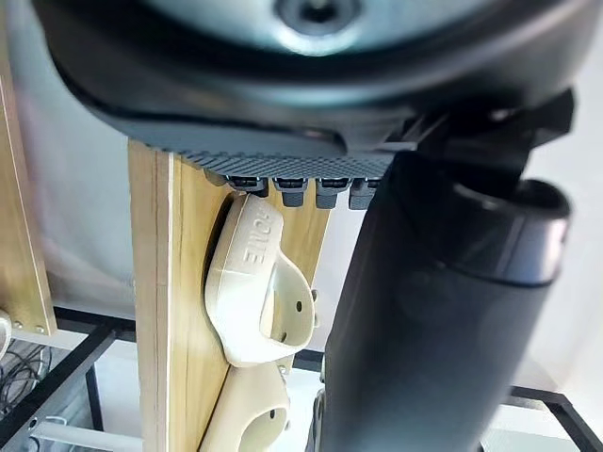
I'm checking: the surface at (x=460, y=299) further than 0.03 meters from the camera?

yes

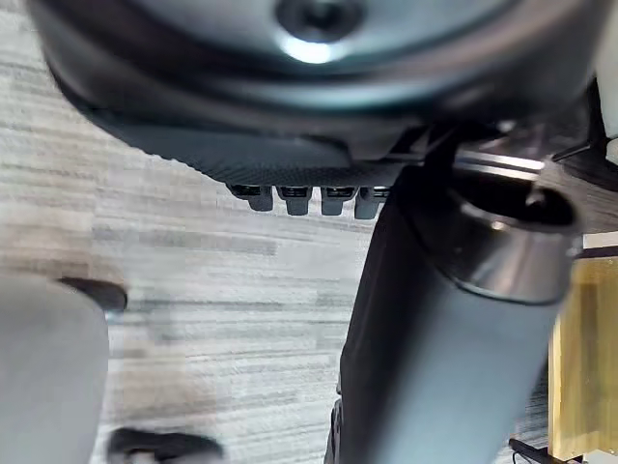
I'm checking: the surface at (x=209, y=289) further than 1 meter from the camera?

no

